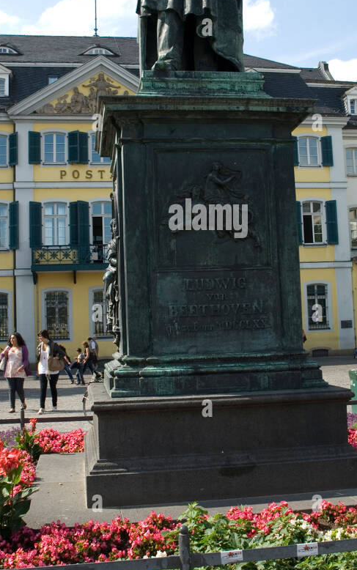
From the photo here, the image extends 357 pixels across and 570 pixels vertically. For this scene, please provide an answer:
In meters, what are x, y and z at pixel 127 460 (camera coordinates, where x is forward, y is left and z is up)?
(5.65, 0.36, -1.27)

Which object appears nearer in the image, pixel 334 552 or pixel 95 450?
pixel 334 552

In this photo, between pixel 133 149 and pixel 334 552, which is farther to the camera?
pixel 133 149

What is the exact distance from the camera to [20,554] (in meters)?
4.45

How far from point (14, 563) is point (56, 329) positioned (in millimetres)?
27842

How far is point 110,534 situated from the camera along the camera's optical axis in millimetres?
4727

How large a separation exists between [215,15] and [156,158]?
1544 millimetres

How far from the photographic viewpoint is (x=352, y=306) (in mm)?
34390

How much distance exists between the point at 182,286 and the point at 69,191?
26.9 meters

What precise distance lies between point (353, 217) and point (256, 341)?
3159 cm

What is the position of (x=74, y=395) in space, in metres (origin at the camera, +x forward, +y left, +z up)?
(19.26, 2.56, -2.73)

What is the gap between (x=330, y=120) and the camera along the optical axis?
35369 mm

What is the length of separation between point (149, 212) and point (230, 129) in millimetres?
972

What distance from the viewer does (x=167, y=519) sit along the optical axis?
4908 mm

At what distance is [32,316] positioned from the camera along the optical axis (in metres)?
31.6

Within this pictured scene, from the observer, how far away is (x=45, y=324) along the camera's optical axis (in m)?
31.8

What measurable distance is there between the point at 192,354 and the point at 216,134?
1.78 metres

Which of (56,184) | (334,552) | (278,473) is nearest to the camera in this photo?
(334,552)

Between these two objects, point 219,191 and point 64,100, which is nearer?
point 219,191

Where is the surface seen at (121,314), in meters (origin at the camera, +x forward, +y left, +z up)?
(6.12, 0.45, -0.23)

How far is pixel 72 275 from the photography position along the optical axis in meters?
31.9

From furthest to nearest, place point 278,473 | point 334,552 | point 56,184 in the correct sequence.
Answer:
1. point 56,184
2. point 278,473
3. point 334,552

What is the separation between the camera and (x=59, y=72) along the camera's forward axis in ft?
112
